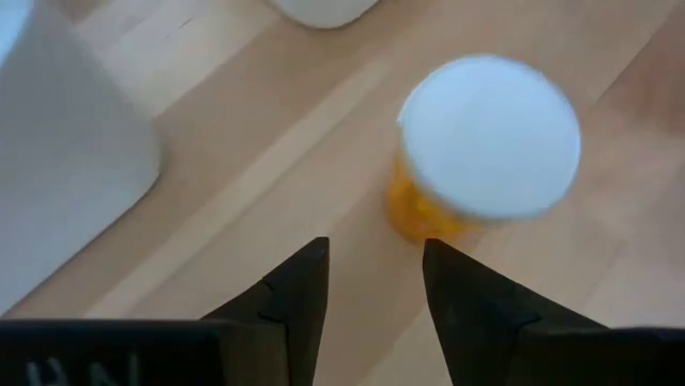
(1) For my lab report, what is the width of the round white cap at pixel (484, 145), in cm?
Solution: The true width of the round white cap at pixel (484, 145) is 4.7 cm.
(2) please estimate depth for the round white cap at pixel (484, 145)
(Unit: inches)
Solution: Along the camera's viewing axis, the round white cap at pixel (484, 145) is 3.5 in out.
